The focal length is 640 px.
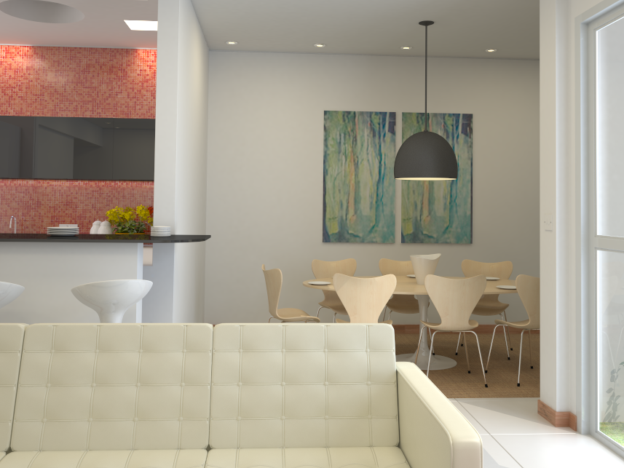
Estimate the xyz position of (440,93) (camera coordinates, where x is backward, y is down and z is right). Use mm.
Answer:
(-7380, -1629, 1488)

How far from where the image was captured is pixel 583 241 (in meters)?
4.18

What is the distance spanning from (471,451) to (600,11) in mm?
3027

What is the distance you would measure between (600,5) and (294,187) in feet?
13.3

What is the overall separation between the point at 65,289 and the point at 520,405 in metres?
3.30

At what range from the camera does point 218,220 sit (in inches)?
286

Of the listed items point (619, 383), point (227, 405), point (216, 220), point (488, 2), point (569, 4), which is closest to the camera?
point (227, 405)

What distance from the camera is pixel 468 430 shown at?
2070mm

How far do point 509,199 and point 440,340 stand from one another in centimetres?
183

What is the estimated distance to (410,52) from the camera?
717cm

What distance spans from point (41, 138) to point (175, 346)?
4.82 m

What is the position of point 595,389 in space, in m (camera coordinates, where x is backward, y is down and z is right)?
(-4.15, 0.98, 1.78)

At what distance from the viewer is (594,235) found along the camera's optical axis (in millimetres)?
4110

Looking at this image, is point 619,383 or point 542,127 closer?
point 619,383

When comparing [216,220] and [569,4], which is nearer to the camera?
[569,4]

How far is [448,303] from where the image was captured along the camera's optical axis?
207 inches

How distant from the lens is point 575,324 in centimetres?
428

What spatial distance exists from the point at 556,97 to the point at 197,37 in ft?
11.0

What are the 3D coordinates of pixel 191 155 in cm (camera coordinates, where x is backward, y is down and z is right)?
(-568, -70, -107)

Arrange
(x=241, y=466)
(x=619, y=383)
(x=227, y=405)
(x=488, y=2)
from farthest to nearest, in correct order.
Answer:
(x=488, y=2), (x=619, y=383), (x=227, y=405), (x=241, y=466)

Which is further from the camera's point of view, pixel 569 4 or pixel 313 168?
pixel 313 168

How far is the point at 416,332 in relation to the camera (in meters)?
7.47

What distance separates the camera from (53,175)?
267 inches
